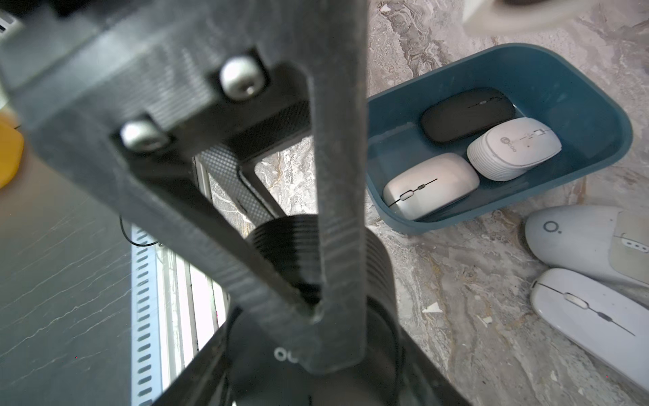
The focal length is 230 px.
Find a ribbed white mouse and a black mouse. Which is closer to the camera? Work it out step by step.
Ribbed white mouse: pixel (517, 147), depth ~ 25.2 cm
Black mouse: pixel (467, 114), depth ~ 29.4 cm
Comparison: 25.2 < 29.4
Answer: ribbed white mouse
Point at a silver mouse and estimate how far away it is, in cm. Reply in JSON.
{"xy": [432, 182], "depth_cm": 26.4}
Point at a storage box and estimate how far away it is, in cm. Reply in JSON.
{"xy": [569, 77], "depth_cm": 24.1}
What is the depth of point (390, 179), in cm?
30.1
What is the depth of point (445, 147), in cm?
30.4
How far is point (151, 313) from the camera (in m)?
0.302
